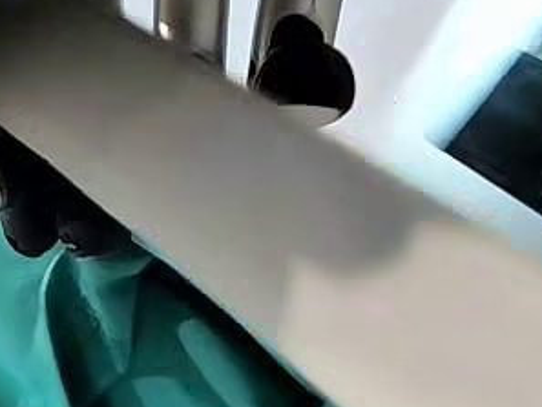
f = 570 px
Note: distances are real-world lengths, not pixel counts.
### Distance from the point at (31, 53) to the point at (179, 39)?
0.050 m

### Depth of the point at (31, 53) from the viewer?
0.075 m

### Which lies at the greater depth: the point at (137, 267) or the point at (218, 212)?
the point at (137, 267)

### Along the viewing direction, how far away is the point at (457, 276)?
0.068 m

